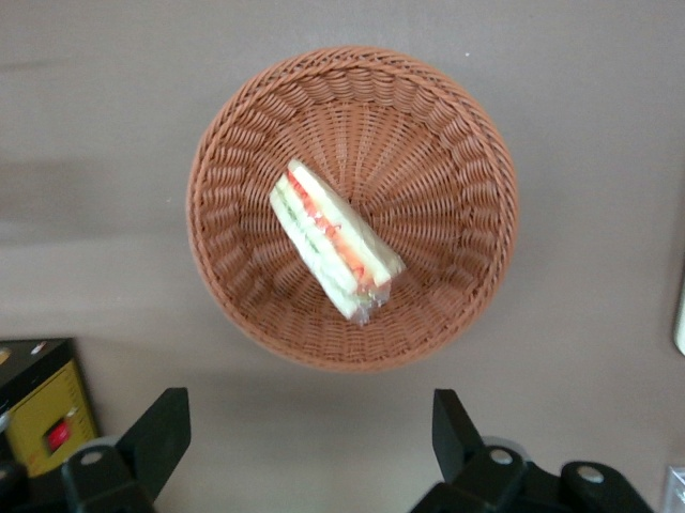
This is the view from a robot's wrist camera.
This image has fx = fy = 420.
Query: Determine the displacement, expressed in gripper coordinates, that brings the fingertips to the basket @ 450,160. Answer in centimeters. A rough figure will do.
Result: right by 11 centimeters, up by 11 centimeters, forward by 24 centimeters
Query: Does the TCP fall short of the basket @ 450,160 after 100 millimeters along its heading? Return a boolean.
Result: true
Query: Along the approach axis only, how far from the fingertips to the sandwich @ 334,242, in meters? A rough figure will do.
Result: 0.17 meters
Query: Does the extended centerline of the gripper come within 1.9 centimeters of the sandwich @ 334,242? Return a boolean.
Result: false
